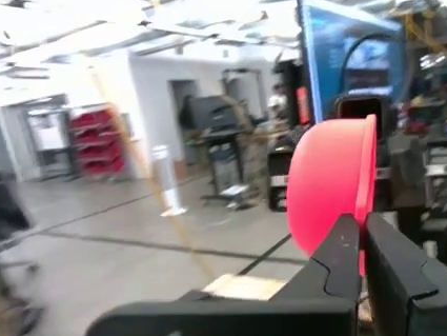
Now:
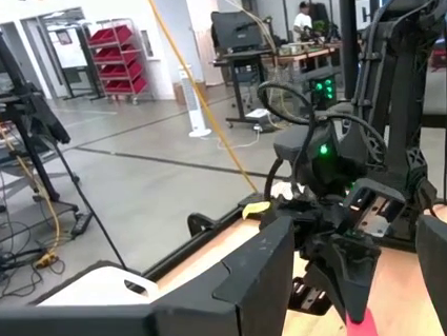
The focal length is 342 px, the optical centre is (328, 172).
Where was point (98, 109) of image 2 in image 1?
[72, 189]
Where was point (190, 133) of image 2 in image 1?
[163, 213]
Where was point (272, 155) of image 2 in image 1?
[247, 234]
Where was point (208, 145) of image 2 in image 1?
[180, 225]
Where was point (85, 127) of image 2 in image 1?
[56, 210]
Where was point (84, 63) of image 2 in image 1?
[63, 145]
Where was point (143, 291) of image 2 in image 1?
out of view
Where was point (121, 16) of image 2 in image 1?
[103, 101]
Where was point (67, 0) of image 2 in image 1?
[53, 88]
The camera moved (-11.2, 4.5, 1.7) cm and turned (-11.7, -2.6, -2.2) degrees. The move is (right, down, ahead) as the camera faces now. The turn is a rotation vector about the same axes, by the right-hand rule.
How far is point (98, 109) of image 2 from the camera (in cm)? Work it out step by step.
In image 1: (72, 189)
Lens distortion: small
Without the rotation = (72, 189) rotated by (11.7, 2.6, 2.2) degrees = (93, 110)
Parallax in x = 93 - 98 = -5 px, too small to triangulate
Depth ≈ 578.7 cm
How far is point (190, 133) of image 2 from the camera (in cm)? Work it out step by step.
In image 1: (163, 213)
Lens distortion: small
Without the rotation = (163, 213) rotated by (11.7, 2.6, 2.2) degrees = (182, 137)
Parallax in x = 182 - 190 = -8 px, too small to triangulate
Depth ≈ 467.2 cm
